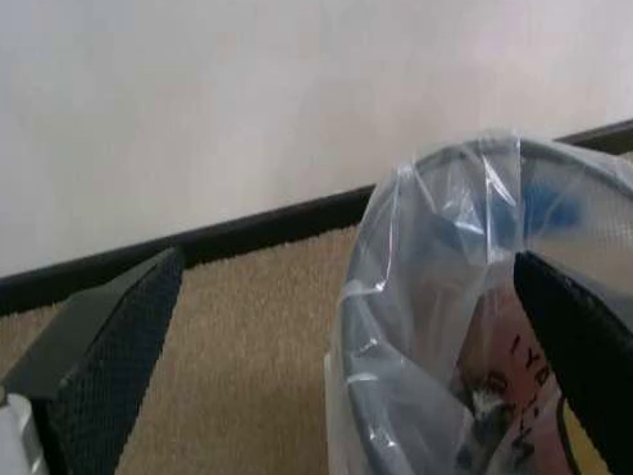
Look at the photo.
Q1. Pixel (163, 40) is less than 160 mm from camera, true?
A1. No

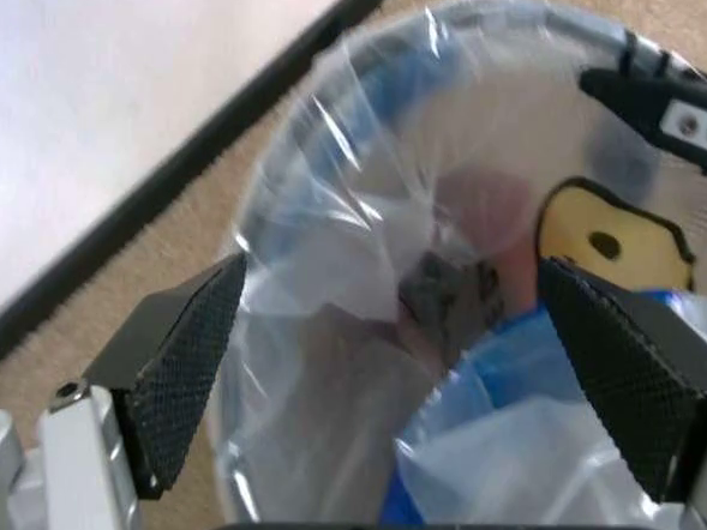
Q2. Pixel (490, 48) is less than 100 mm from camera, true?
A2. No

